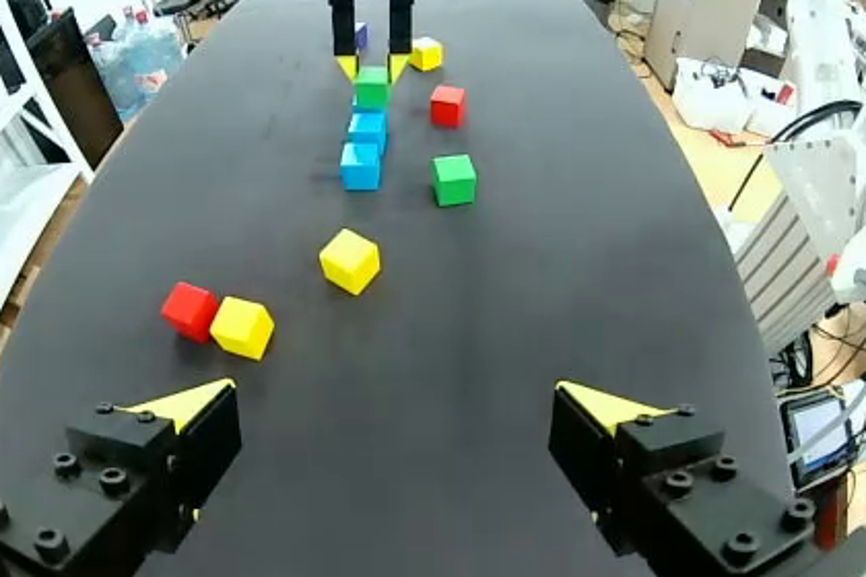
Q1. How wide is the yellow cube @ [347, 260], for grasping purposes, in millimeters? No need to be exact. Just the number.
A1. 40

